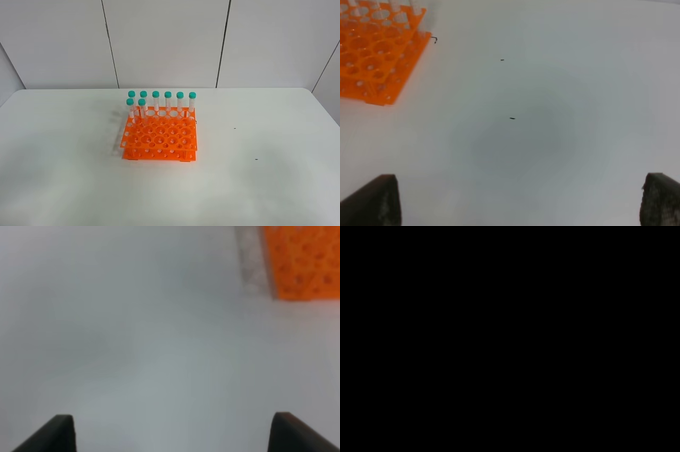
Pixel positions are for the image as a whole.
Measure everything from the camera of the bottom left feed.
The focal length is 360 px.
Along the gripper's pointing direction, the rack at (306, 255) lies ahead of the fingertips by 33.4cm.
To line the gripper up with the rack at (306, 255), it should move 16.6cm to the right and 1.3cm up.
